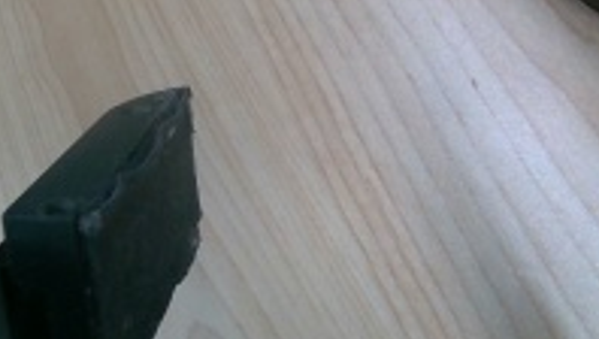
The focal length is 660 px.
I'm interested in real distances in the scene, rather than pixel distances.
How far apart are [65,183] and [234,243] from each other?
0.108 meters

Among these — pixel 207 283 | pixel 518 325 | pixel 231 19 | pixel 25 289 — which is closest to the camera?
pixel 25 289

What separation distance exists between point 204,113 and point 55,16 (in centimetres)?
6.9

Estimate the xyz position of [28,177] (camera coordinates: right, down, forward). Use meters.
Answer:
(-0.078, 0.001, 0.203)

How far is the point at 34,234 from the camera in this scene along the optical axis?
6.7 cm

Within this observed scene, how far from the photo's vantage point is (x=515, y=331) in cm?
15.3

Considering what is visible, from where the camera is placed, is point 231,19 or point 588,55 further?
point 231,19

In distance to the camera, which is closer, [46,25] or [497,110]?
[497,110]

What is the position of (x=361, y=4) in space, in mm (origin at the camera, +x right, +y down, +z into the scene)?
(19, -50, 195)

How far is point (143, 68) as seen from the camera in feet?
0.677

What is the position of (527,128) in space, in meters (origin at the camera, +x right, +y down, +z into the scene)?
(0.060, -0.011, 0.169)

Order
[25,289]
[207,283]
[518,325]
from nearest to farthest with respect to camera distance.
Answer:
[25,289] → [518,325] → [207,283]

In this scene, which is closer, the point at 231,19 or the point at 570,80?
the point at 570,80

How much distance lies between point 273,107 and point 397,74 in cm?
3.7

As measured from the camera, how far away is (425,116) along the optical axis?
17.7 centimetres

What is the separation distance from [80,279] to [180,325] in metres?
0.111

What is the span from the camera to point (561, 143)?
0.165 m

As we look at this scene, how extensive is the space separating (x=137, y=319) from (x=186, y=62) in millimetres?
135

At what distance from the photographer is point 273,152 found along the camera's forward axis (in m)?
0.185

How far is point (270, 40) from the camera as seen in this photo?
19.9 centimetres

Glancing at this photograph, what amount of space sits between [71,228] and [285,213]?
0.372 ft

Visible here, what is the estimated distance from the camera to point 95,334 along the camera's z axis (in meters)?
0.070

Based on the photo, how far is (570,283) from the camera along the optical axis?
0.153 meters
